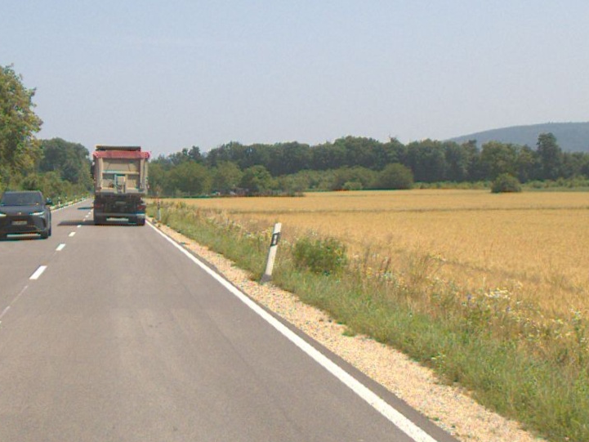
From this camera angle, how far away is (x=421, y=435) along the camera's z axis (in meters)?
8.64

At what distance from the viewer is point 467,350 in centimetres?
1242

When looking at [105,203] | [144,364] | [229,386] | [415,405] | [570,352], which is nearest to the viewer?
[415,405]

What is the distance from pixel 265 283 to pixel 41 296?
17.9 feet

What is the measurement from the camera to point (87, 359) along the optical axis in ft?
39.9

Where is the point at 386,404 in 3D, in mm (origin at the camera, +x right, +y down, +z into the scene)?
(665, 1285, 9859)

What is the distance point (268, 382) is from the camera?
1096 centimetres

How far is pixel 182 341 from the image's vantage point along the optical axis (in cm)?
1390

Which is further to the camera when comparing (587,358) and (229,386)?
(587,358)

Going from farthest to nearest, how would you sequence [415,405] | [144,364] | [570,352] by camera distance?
[570,352] → [144,364] → [415,405]

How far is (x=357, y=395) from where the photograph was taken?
33.7ft

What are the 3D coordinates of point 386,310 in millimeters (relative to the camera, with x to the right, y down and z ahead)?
(1100, 1037, 16239)

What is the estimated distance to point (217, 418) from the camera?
908cm

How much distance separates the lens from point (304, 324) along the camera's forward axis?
16.3 meters

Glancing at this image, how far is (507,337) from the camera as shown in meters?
13.5

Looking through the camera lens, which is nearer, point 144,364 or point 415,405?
point 415,405

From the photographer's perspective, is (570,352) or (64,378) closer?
(64,378)

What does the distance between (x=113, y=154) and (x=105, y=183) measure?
4.55 feet

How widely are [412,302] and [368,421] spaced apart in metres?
9.28

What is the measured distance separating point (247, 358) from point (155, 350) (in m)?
1.07

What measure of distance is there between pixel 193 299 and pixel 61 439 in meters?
11.1

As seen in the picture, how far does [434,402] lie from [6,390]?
3353 millimetres

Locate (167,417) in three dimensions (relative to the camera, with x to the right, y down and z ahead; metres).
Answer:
(-0.88, 1.30, 9.14)
